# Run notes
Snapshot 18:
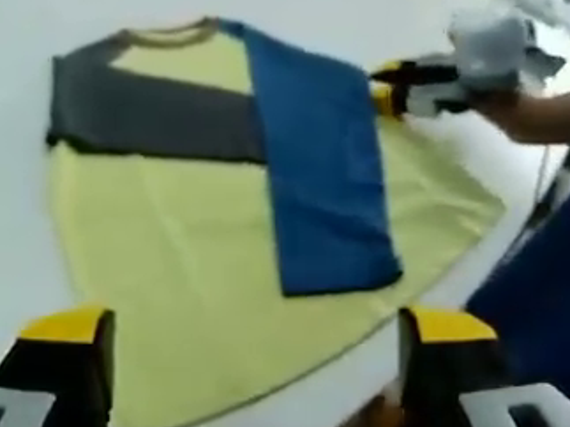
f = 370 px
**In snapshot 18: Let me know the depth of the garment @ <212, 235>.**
0.257 meters

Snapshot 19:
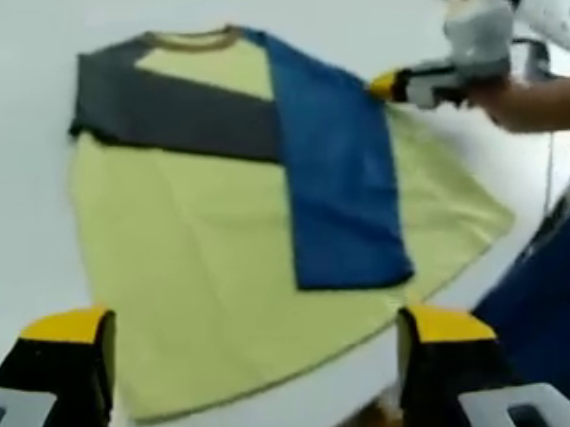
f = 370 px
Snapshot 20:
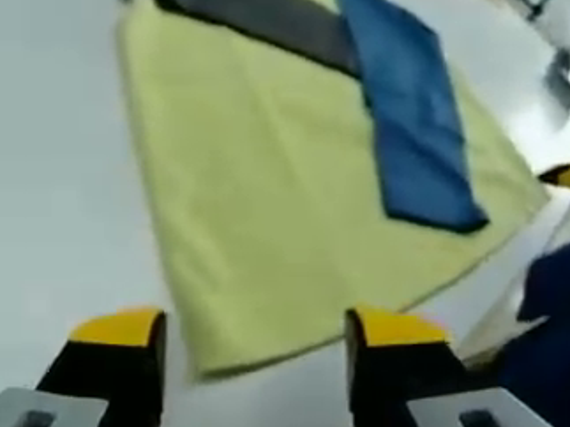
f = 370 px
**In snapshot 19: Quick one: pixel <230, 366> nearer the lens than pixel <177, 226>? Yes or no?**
yes

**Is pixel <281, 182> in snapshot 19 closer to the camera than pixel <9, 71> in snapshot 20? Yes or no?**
no

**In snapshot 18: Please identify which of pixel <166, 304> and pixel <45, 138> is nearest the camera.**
pixel <166, 304>

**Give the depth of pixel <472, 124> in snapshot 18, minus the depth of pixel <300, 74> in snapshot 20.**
0.204 meters

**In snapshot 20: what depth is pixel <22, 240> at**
0.120 meters

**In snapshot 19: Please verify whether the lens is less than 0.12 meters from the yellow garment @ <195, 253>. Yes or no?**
no

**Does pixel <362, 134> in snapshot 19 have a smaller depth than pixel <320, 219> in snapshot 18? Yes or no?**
no

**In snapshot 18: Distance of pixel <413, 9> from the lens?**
0.784 meters

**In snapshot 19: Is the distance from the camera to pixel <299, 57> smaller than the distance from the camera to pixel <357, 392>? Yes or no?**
no

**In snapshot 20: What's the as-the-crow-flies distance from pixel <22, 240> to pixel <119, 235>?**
0.041 meters

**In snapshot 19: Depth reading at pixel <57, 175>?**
0.257 meters

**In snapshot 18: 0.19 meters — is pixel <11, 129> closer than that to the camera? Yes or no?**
no

